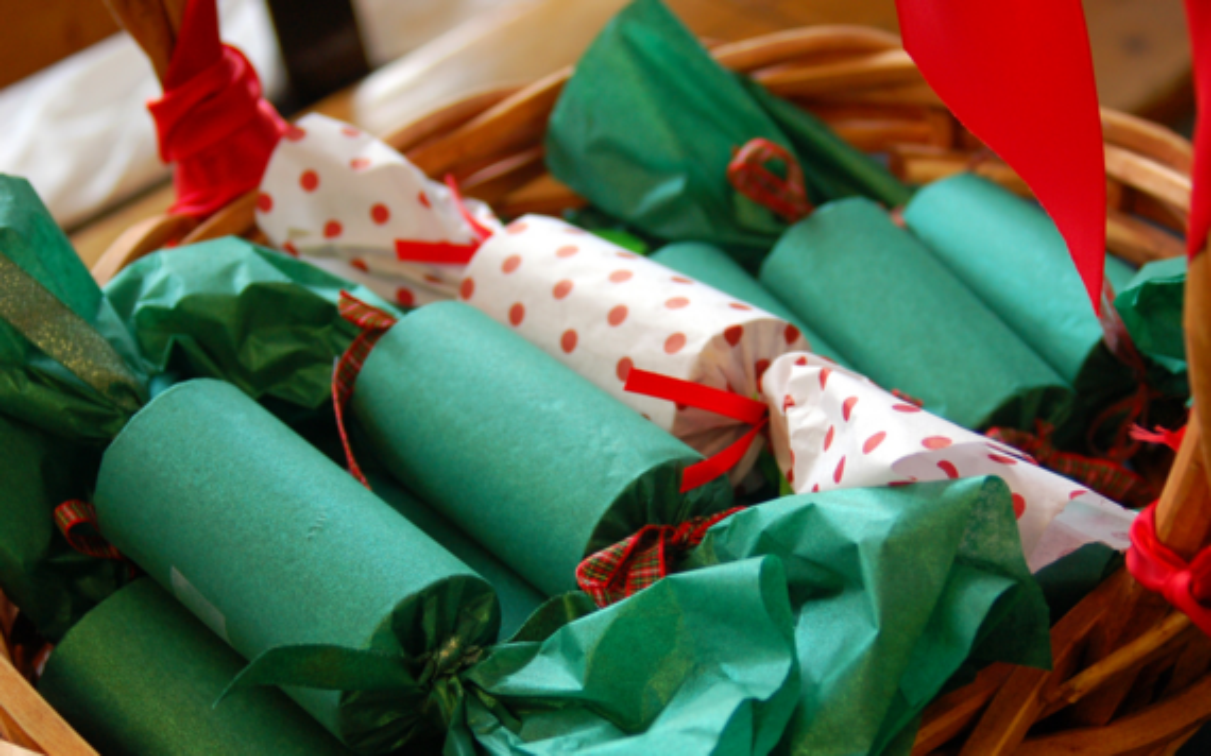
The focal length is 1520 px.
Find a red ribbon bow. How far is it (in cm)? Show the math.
Position in the image: (355, 362)
Edges: (349, 472), (364, 302)
Size in the image = √((364 − 349)² + (472 − 302)²) = 171 px
Physical size ≈ 4.3 cm
Distance = focal length × physical size ÷ size in the image = 1520 × 4.3 ÷ 171 = 38.2 cm
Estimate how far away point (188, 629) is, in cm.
34.9
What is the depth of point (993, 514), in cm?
30.1
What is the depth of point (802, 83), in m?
0.497
